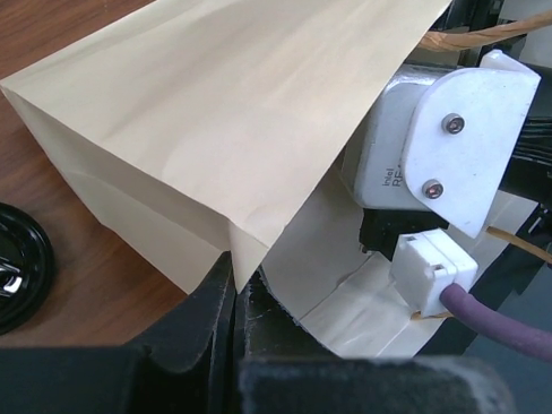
Who's closer to the camera, the spot at pixel 391,231 or the spot at pixel 227,345?
spot at pixel 227,345
What's the camera's distance to the spot at pixel 485,25? Use millimeters. A rough figure will do. Leave out the unit.
185
between the spot at pixel 260,193 and the spot at pixel 121,310 which is further from camera
spot at pixel 121,310
how far away is the spot at pixel 485,25 from the spot at pixel 121,310
Use millimeters. A rough figure will do. Leave out the unit.
308
